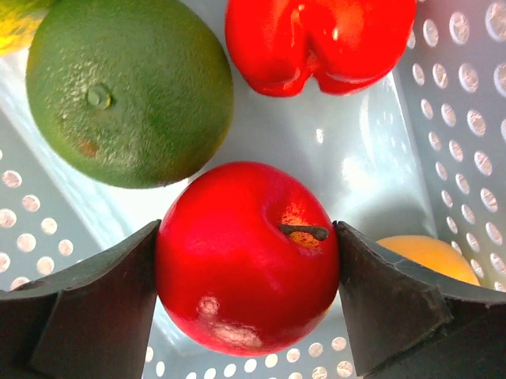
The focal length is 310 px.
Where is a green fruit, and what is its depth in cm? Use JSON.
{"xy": [130, 87], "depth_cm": 9.7}
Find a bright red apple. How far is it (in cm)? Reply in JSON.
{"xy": [236, 253], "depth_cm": 9.7}
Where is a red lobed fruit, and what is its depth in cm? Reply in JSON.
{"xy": [321, 39], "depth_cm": 8.9}
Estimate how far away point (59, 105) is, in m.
0.100
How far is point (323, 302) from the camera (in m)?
0.107
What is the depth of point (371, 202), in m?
0.168
